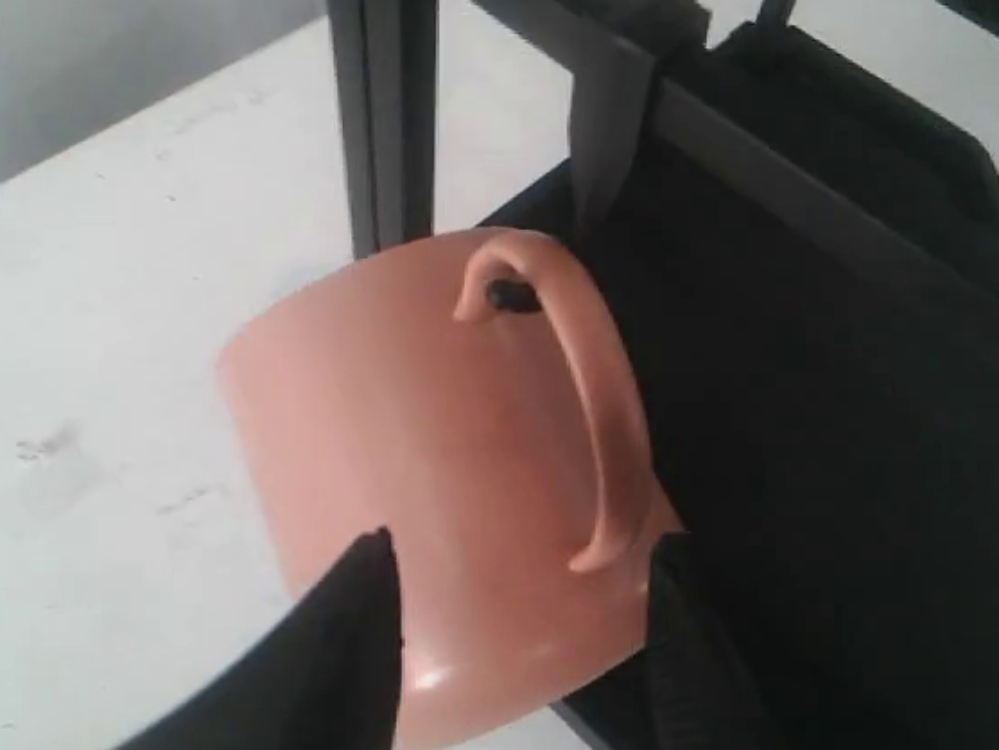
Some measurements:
Would the hand remain short of the small dark hook at (515, 296) following a 3.3 inches forward move along its axis? Write 1 for yes and 0 for no.
Answer:
0
Would the hand remain short of the loop handle at (599, 402) following a 0.8 inches forward move along its axis? Write 1 for yes and 0 for no.
Answer:
1
Where does the loop handle at (599, 402) sit laterally compared with the fingertips (inches)?
Answer:
Right 0.5 inches.
what correction lines the end effector up with the small dark hook at (515, 296)? horizontal and vertical
Use inches.
Answer:
Left 0.1 inches / up 1.0 inches.
